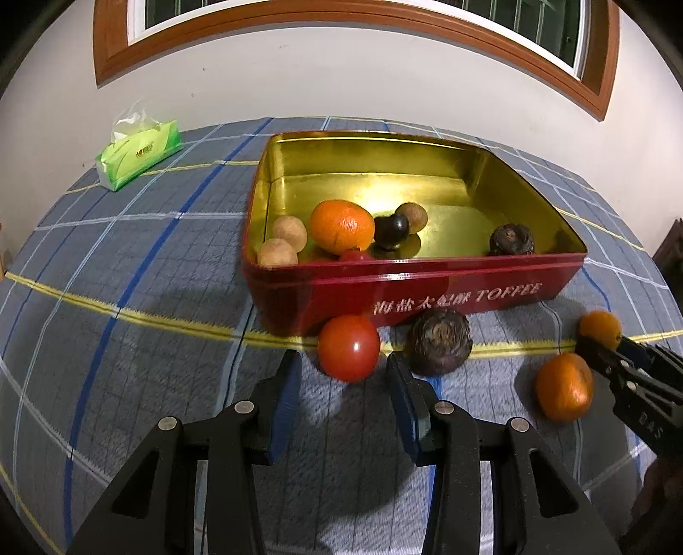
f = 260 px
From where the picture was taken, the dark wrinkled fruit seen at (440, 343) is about 0.119 m away.
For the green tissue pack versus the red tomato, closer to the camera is the red tomato.
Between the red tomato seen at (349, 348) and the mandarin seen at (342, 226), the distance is 0.077 m.
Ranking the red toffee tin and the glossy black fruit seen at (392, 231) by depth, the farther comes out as the glossy black fruit.
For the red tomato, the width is 0.028 m.
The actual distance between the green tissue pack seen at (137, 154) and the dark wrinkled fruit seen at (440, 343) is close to 0.423 m.
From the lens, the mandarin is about 0.154 m away.
